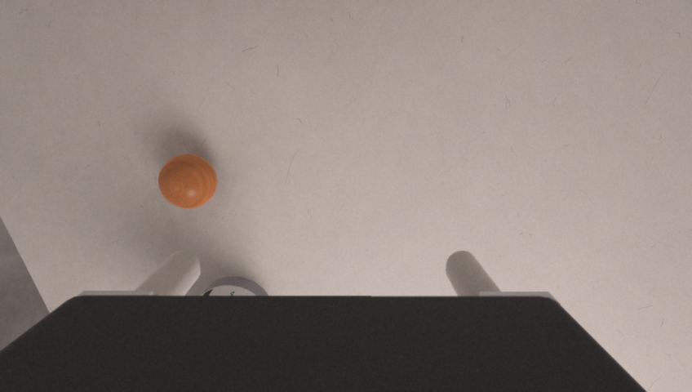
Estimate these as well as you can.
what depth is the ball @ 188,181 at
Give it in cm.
24.5 centimetres
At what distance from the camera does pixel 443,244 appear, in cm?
29.7 centimetres
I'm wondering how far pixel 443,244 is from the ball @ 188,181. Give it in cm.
19.9 centimetres
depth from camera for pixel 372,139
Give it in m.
0.274 metres
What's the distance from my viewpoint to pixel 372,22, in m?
0.251 metres
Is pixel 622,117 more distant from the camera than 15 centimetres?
Yes
